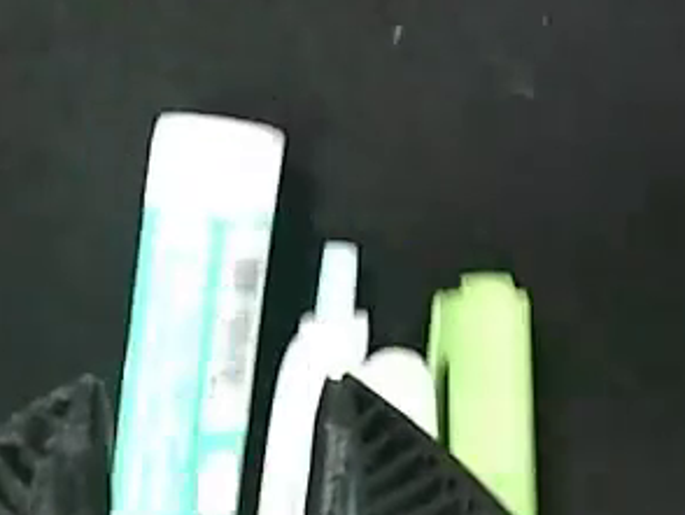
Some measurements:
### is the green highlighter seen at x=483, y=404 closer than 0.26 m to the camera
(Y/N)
Y

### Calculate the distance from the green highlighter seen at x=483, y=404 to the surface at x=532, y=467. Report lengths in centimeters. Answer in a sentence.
The real-world distance between the green highlighter seen at x=483, y=404 and the surface at x=532, y=467 is approximately 1.3 cm.

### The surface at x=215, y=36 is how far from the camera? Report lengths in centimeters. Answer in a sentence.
The camera sees the surface at x=215, y=36 at a depth of 16.9 cm.

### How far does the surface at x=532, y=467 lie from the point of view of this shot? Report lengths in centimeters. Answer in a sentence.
The surface at x=532, y=467 has a depth from the camera of 16.8 cm.

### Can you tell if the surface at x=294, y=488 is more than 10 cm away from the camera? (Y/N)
Y

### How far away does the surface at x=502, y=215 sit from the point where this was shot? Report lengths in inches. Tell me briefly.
The depth of the surface at x=502, y=215 is 6.7 in.

